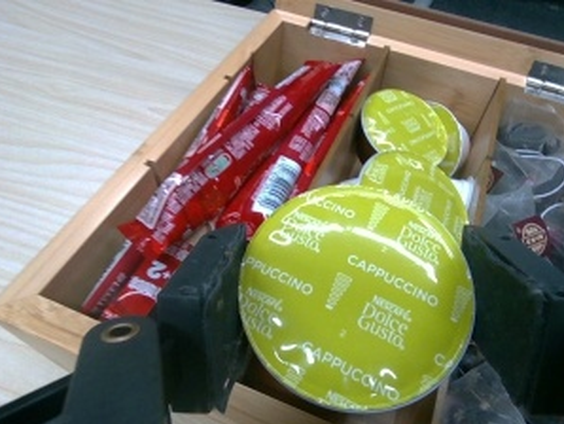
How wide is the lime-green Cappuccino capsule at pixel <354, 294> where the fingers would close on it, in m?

About 0.045 meters.

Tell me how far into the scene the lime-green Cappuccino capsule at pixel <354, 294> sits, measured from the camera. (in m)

It's 0.077 meters away.

